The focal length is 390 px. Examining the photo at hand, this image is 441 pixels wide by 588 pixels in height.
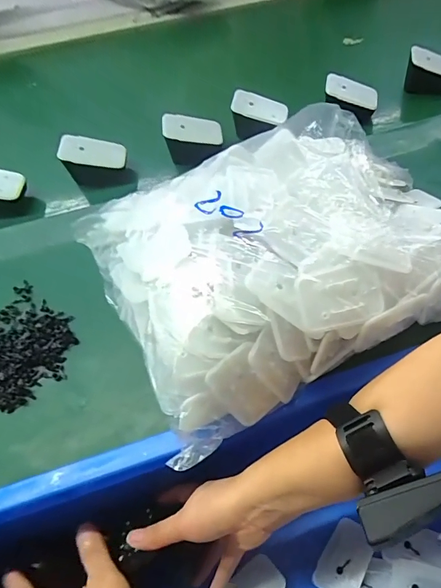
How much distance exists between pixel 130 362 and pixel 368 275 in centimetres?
23.0

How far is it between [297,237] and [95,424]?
0.782 feet

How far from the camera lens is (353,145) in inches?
12.70

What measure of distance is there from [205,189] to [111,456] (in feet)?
0.735

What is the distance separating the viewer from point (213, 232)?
301 mm

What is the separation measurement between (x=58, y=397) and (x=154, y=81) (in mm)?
573

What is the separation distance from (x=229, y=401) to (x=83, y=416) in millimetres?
148

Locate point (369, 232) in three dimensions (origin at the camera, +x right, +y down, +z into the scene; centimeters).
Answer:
(11.7, -4.4, 28.5)

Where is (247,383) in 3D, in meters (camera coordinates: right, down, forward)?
(0.025, 0.070, 0.286)

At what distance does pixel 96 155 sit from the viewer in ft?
1.697

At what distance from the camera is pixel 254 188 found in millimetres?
322

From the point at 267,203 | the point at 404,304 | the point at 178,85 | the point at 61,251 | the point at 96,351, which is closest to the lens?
the point at 404,304

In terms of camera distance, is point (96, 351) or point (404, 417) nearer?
point (404, 417)

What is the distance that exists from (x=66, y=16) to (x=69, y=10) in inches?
1.06

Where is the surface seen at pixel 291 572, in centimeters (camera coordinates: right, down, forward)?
(7.2, 27.8, 34.5)

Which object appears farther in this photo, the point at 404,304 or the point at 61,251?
the point at 61,251

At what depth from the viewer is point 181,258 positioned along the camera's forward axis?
0.976ft

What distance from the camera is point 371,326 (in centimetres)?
28.1

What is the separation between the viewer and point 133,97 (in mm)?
767

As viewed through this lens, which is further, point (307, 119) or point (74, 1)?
point (74, 1)

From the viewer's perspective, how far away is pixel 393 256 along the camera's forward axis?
0.282m

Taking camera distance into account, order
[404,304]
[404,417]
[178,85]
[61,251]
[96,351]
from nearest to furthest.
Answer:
[404,417] → [404,304] → [96,351] → [61,251] → [178,85]

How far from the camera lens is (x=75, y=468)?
0.321m
